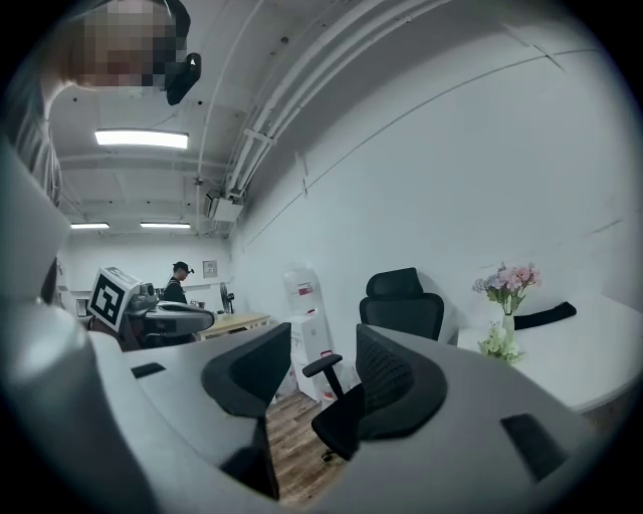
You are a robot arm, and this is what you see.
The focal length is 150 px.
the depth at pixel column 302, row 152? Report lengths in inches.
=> Around 65.2 inches
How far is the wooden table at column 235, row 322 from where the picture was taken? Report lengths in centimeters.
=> Around 187.8 centimeters
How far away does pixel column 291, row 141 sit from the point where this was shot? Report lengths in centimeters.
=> Around 183.3 centimeters
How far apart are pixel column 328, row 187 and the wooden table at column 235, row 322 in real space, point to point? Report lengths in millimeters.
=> Around 2127 millimeters
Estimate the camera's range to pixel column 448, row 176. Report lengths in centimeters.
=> Around 64.8 centimeters
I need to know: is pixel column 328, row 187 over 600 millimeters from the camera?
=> Yes
